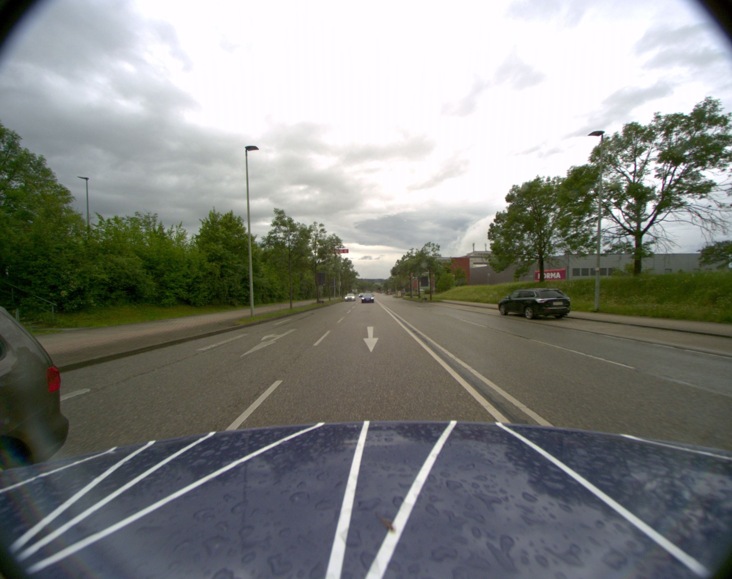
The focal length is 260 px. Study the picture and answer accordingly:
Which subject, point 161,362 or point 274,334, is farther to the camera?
point 274,334

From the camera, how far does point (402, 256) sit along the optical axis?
5737cm

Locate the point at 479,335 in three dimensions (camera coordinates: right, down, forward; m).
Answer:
(4.06, 1.56, 9.30)

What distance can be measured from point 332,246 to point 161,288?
15170mm

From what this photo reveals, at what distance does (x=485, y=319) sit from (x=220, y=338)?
13.4 m

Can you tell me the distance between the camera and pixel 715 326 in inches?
386

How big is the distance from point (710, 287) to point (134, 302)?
109ft

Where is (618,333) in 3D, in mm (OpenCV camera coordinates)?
(9498, 1545, 9730)

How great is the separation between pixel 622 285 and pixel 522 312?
1015 cm

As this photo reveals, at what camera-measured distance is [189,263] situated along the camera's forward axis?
66.5 feet

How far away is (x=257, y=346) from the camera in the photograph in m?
8.34

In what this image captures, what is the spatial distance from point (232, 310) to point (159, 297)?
492 cm

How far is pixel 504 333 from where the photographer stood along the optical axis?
9.84 meters

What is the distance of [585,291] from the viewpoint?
20.5 m

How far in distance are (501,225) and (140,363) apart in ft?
115

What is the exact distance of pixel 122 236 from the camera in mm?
15594

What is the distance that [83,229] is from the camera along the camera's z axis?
14.2m

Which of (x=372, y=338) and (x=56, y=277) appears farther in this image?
(x=56, y=277)

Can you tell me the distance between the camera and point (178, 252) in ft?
63.4

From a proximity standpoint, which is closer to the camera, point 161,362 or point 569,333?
point 161,362

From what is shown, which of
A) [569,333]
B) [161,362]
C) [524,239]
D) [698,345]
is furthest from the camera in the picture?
[524,239]

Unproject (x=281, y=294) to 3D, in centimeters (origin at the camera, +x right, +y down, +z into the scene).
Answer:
(-1279, 35, 3810)

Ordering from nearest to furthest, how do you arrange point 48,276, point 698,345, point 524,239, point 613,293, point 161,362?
point 161,362 < point 698,345 < point 48,276 < point 613,293 < point 524,239
